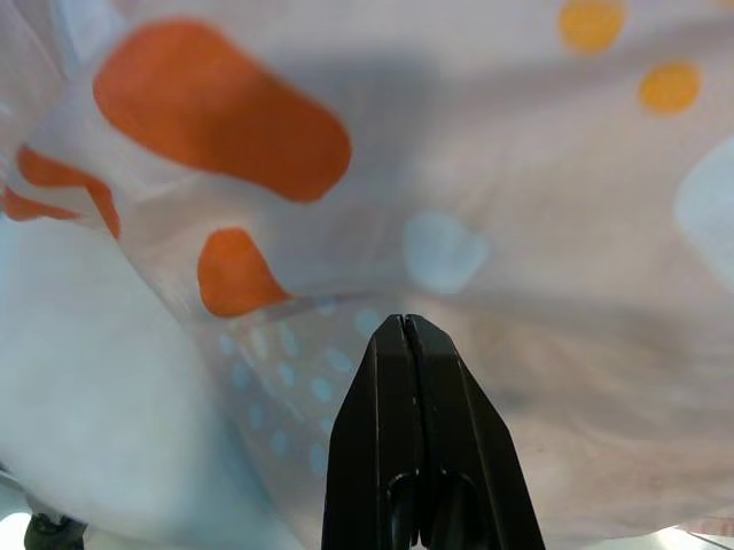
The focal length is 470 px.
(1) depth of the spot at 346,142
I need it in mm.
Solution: 133 mm.
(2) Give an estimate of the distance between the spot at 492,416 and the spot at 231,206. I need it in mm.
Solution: 119 mm.
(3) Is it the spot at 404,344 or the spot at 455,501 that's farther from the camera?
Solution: The spot at 404,344.
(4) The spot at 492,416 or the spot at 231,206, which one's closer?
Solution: The spot at 492,416.
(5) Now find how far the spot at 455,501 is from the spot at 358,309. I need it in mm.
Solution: 101 mm.
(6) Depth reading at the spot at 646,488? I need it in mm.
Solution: 156 mm.
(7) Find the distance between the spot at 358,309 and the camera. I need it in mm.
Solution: 166 mm.
